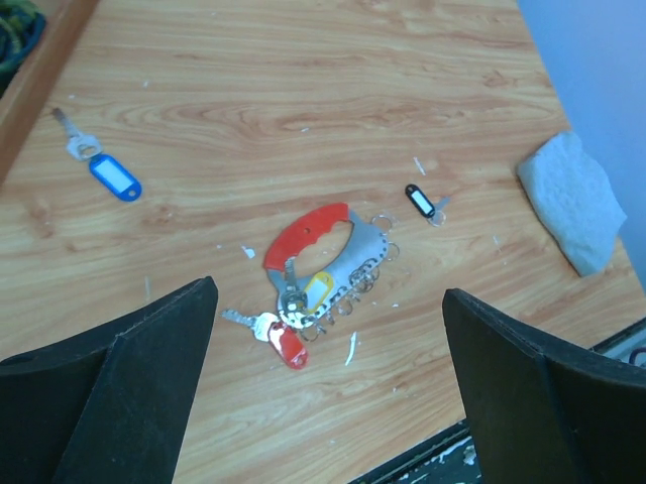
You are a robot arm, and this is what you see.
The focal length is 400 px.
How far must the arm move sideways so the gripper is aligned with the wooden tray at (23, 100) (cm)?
Left by 23.6 centimeters.
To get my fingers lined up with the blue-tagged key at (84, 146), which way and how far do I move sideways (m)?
Left by 0.215 meters.
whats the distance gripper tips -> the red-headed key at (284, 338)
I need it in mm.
228 millimeters.
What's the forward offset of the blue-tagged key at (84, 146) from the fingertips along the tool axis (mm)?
196 millimeters.
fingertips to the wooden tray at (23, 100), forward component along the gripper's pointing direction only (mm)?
188 millimeters.
